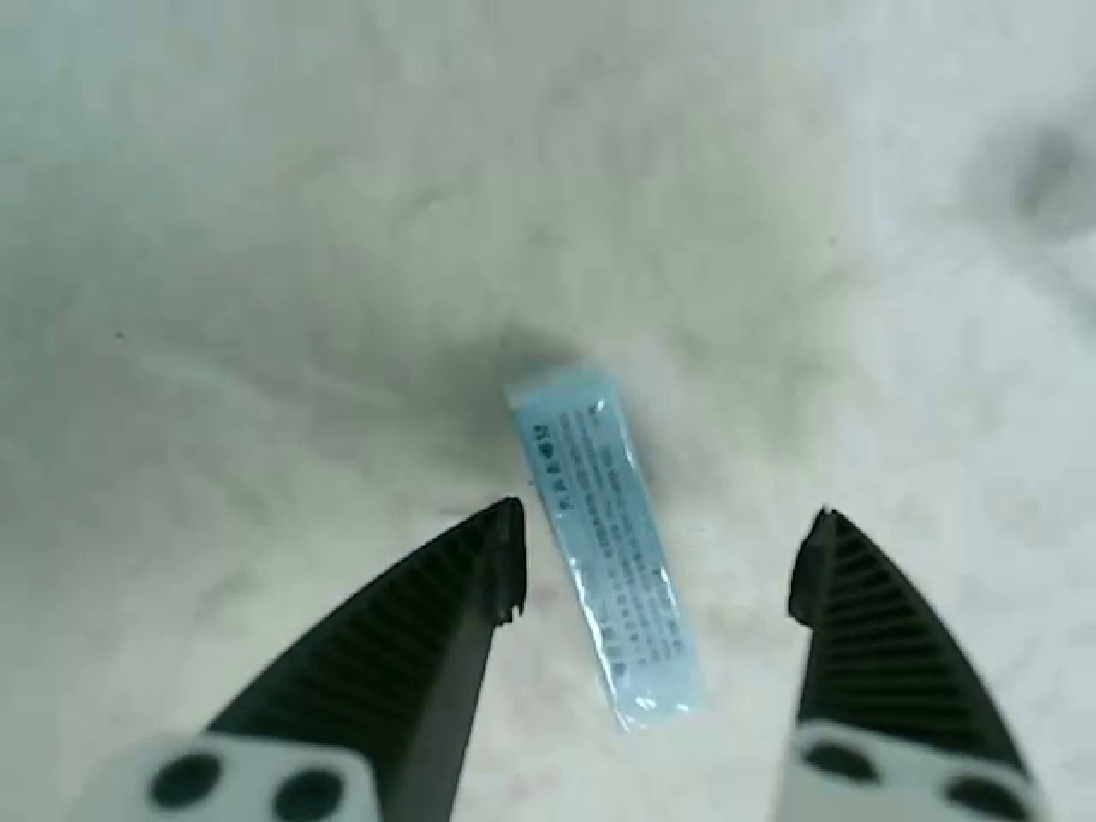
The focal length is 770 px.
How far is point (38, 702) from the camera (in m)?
0.140
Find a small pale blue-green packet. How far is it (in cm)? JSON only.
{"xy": [603, 548], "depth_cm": 13.9}
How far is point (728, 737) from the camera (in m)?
0.160
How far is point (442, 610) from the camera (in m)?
0.103
